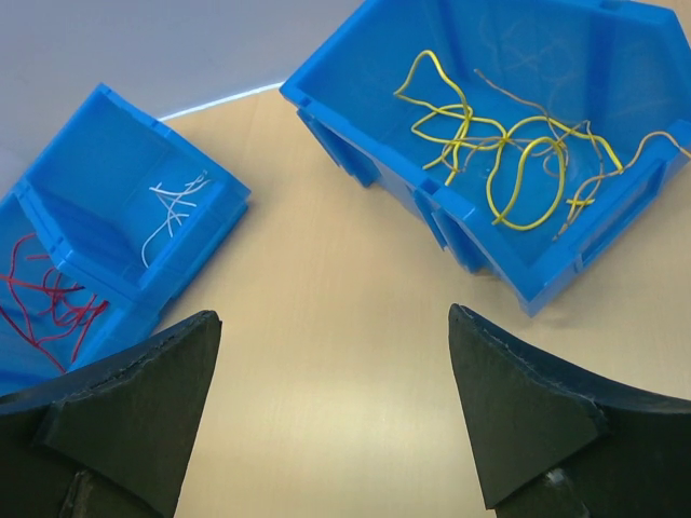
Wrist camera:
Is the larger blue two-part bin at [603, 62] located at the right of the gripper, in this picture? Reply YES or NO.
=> YES.
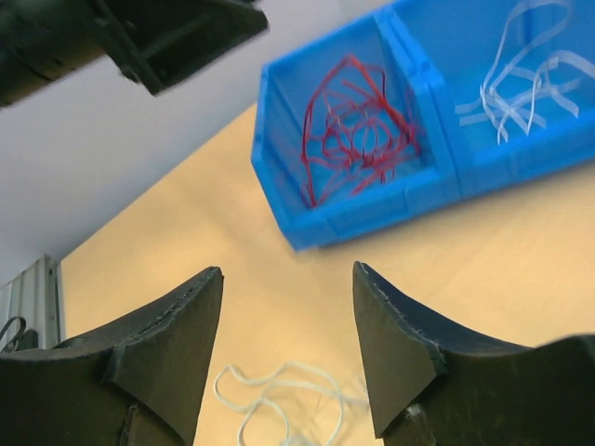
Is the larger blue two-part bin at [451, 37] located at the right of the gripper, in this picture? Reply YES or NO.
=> YES.
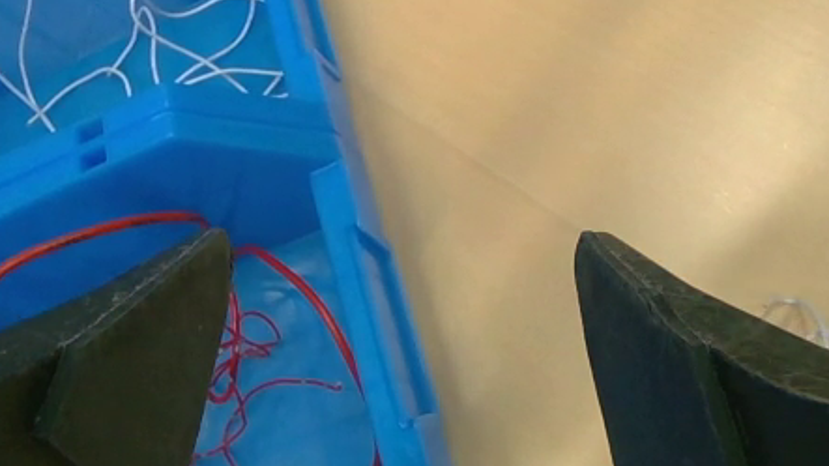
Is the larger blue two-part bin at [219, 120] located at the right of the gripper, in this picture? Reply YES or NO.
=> NO.
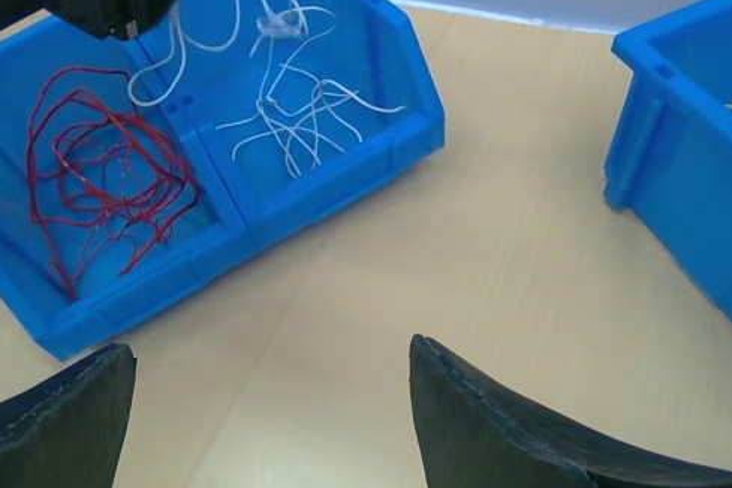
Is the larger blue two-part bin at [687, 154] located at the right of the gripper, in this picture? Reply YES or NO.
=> YES.
